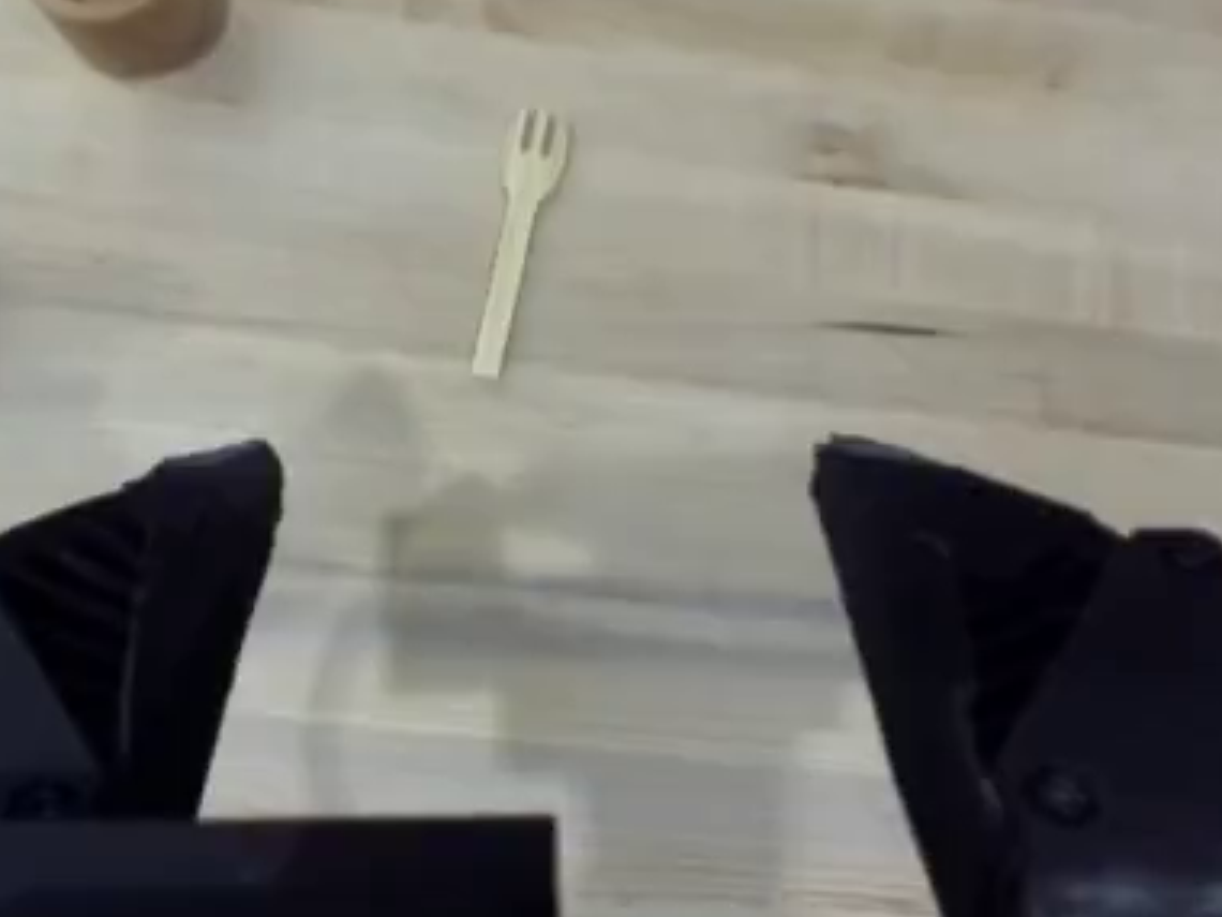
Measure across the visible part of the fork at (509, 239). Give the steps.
Physical size ~ 10.8 cm
Endpoints: (471, 363), (549, 112)
Size in pixels = sqrt((549 - 471)**2 + (363 - 112)**2) = 263 px
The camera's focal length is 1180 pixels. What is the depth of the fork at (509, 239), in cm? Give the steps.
Distance from the camera = focal length * physical size / size in pixels = 1180 * 10.8 / 263 = 48.5 cm
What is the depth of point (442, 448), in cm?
46.3
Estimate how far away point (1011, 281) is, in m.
0.49
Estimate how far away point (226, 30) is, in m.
0.47
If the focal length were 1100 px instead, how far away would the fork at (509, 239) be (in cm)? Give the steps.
Distance from the camera = focal length * physical size / size in pixels = 1100 * 10.8 / 263 = 45.2 cm
